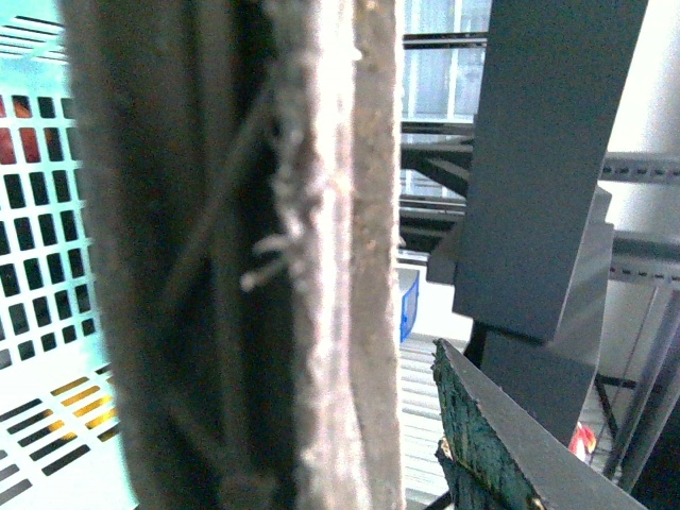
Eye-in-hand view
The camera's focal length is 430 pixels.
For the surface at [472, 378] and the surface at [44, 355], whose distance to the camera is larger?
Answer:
The surface at [44, 355]
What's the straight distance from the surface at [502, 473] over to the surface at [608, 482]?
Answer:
1.5 cm
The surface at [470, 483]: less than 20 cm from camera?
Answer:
Yes
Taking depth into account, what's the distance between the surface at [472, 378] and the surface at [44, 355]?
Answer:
32.3 cm
